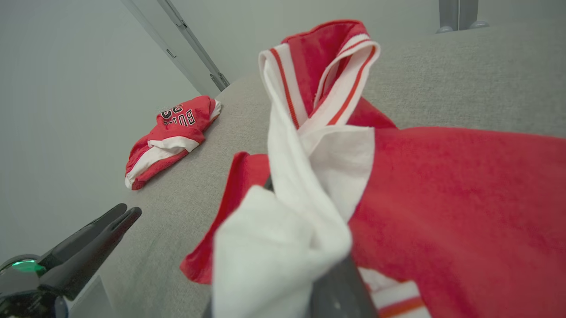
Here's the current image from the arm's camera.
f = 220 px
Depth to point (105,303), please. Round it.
10 inches
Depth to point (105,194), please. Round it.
29 inches
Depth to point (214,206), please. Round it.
10 inches
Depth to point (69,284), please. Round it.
6 inches
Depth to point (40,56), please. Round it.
22 inches
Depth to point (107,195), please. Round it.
29 inches
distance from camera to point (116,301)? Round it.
10 inches
